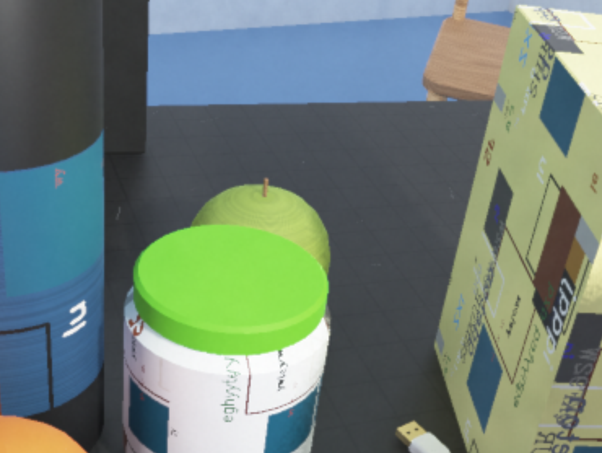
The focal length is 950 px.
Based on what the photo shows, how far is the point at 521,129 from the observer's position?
1.412ft

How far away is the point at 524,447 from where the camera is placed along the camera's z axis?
0.40 m

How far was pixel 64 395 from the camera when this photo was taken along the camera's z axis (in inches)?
16.35

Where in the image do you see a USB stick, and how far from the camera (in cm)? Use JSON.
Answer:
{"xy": [425, 447], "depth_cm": 46.1}

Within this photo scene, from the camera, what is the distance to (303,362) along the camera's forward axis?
397mm

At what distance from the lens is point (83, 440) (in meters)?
0.44

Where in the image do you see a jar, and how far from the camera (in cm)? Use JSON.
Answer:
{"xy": [223, 362], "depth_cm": 38.3}

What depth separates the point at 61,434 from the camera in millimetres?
365

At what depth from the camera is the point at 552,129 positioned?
1.291 feet

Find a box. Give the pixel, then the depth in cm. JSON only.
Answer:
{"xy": [596, 271], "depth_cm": 34.5}
